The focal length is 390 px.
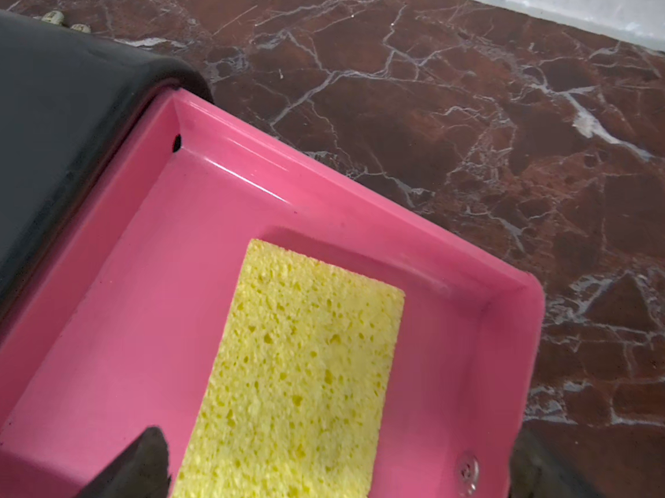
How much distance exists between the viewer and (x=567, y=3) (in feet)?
1.250

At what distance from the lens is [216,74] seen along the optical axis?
0.382m

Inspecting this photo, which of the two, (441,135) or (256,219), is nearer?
(256,219)

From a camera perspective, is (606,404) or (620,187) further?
(620,187)

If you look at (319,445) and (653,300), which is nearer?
(319,445)

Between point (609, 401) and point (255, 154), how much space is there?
0.268 meters

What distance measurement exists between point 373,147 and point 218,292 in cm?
20.8

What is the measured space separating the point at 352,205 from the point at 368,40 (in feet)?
0.876

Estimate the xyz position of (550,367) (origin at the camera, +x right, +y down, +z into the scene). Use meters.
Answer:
(0.149, 0.074, 0.270)

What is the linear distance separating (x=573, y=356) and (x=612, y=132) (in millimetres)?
184

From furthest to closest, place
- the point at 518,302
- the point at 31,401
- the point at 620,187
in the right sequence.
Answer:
the point at 620,187, the point at 518,302, the point at 31,401

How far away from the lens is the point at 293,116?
1.170 ft

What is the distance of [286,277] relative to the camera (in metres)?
0.175

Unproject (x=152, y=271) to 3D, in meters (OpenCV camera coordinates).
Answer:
(-0.080, 0.009, 0.176)

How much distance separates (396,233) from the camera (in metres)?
0.187

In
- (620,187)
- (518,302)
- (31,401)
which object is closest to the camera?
(31,401)

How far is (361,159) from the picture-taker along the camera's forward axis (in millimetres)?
336

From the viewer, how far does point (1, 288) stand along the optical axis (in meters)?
0.120

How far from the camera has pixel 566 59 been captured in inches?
13.83

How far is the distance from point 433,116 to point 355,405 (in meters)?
0.259

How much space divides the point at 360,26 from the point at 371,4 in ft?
0.103

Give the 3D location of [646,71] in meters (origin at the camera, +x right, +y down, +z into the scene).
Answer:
(0.283, -0.149, 0.339)

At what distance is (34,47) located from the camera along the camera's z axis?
0.151 m
